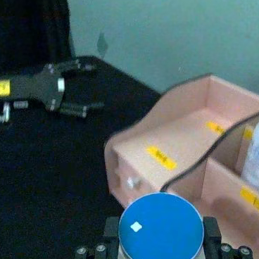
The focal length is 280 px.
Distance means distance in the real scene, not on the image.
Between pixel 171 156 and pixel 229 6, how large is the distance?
0.276 meters

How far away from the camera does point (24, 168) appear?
0.457 m

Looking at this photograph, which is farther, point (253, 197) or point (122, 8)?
point (122, 8)

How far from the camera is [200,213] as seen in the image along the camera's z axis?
0.310m

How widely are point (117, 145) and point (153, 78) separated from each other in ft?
1.198

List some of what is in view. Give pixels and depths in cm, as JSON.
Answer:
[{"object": "tiered storage box", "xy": [161, 135], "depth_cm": 37.5}, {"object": "blue-lidded translucent jar", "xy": [161, 233], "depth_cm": 14.9}]

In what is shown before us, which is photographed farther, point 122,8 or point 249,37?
point 122,8

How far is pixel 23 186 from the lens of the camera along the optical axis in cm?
42.2

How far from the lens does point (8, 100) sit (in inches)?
14.83

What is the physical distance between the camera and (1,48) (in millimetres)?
917

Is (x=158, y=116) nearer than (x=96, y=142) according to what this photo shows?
Yes

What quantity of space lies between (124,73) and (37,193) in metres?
0.464

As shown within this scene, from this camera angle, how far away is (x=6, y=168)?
45.9 centimetres

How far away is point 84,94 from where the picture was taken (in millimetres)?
676

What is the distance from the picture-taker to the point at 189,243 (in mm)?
144

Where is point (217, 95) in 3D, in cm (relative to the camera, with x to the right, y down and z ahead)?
(13.0, -5.0, 40.5)

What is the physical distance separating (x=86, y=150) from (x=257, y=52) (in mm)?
324

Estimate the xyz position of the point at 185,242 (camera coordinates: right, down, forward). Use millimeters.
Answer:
(30, 61, 144)
